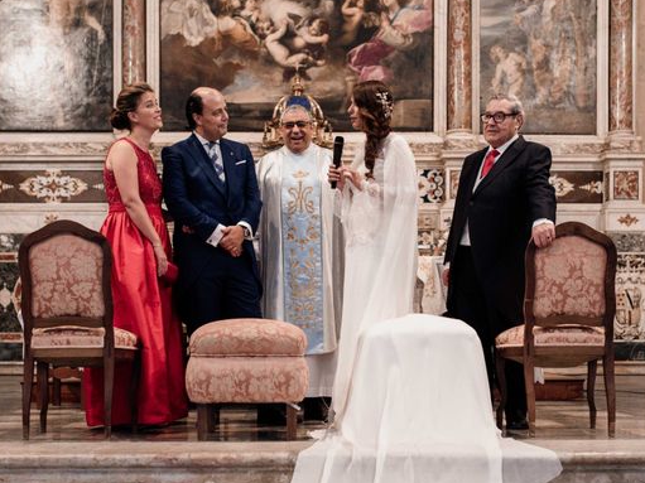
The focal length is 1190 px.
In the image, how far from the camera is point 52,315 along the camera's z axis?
19.0ft

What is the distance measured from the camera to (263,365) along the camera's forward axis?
5544 millimetres

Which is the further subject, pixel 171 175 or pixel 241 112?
pixel 241 112

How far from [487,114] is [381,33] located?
4.83 m

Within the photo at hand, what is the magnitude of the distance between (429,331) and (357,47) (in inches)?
241

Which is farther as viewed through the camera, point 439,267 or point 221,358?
point 439,267

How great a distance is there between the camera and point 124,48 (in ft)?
35.0

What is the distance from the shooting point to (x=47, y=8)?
10.8m

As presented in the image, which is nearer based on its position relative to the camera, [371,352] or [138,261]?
[371,352]

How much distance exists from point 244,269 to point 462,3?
521 centimetres

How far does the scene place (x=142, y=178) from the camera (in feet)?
20.4

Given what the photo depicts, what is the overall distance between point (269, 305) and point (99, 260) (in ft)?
3.92

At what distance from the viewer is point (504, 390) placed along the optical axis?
5.97 m

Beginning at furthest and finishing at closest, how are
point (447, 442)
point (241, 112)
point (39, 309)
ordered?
point (241, 112), point (39, 309), point (447, 442)

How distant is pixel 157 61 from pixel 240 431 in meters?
5.54

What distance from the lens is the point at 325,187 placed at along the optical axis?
21.7ft

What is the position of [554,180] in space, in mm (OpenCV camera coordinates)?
(2087, -544, 10615)

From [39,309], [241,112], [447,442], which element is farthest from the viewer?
[241,112]

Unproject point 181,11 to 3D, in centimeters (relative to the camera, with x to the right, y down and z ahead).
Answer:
(-128, -208, 1078)

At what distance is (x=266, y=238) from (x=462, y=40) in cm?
460

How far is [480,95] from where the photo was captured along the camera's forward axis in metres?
10.8

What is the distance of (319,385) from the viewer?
6571mm

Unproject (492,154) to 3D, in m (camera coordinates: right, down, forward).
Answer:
(0.90, -0.46, 6.25)
